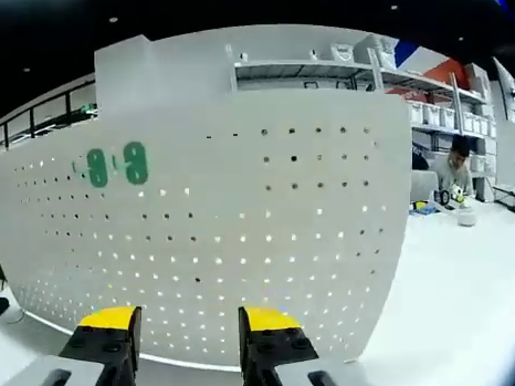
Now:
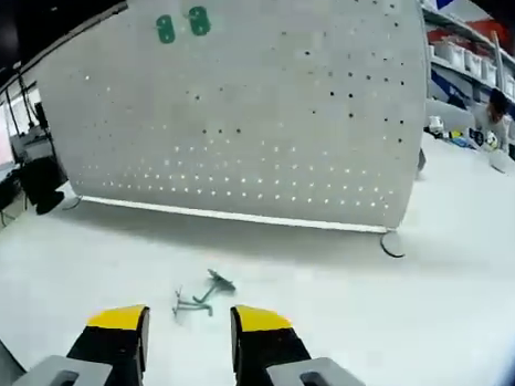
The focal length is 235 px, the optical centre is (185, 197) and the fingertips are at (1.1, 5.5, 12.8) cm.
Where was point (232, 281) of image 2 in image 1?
out of view
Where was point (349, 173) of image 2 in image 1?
[311, 313]
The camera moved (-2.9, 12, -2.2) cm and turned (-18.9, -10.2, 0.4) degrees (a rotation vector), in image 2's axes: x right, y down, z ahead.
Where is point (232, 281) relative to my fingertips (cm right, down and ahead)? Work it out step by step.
In image 1: out of view, so can't triangulate
Depth by eye ≈ 27.9 cm
Right of the camera ≈ 5.9 cm
Down from the camera ≈ 10.6 cm
From the fingertips = (right, down, depth) − fingertips = (5.9, 10.6, 27.9) − (1.1, 5.5, 12.8) = (4.8, 5.1, 15.1) cm
Between the fingers? no
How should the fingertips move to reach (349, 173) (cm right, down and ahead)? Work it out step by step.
In image 1: (311, 313)
Lens distortion: too large to triangulate
Depth by eye ≈ 26.2 cm
Right of the camera ≈ 22.5 cm
Down from the camera ≈ -3.4 cm
From the fingertips = (right, down, depth) − fingertips = (22.5, -3.4, 26.2) − (1.1, 5.5, 12.8) = (21.4, -8.9, 13.4) cm
Between the fingers? no
